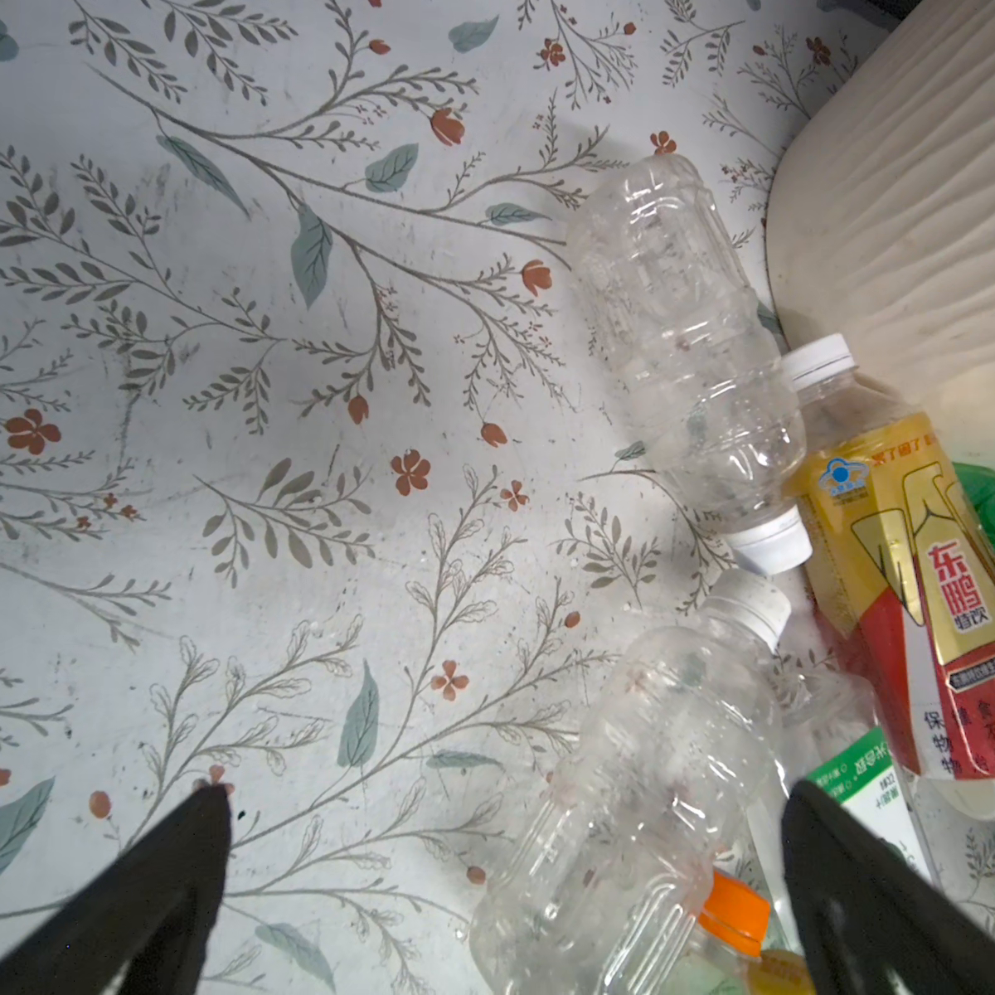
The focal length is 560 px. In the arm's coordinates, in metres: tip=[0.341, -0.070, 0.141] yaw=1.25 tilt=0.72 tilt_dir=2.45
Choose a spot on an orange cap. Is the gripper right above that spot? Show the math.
Orange cap: at (737, 914)
Going straight down, the gripper lands at: (395, 707)
Offset right in the image: about 0.121 m
Offset up in the image: about -0.068 m
Image right, in the arm's axes = (cos(yaw), sin(yaw)) = (cos(1.25), sin(1.25)) = (0.315, 0.949)
Image up, in the arm's axes = (-sin(yaw), cos(yaw)) = (-0.949, 0.315)
Move = offset right * image right + offset up * image up = 0.121 * (0.315, 0.949) + (-0.068) * (-0.949, 0.315) = (0.103, 0.093) m
Target = tip + move = (0.341, -0.070) + (0.103, 0.093) = (0.444, 0.023) m
Length of the move = sqrt(0.103^2 + 0.093^2) = 0.139 m
Lined up (within 0.02 m)? 0.139 >= 0.02, so no
